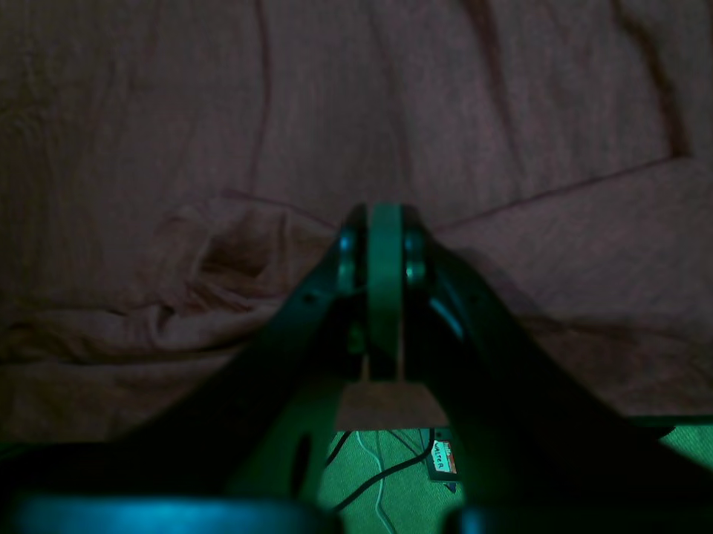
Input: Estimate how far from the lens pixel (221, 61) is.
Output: Roughly 212 millimeters.
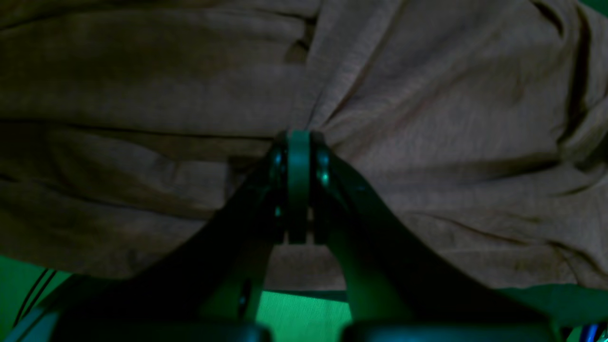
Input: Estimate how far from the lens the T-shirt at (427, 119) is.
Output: Roughly 156 millimeters.
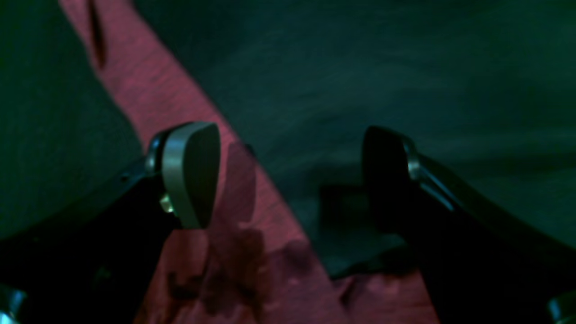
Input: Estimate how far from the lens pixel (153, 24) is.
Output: Roughly 154 millimeters.
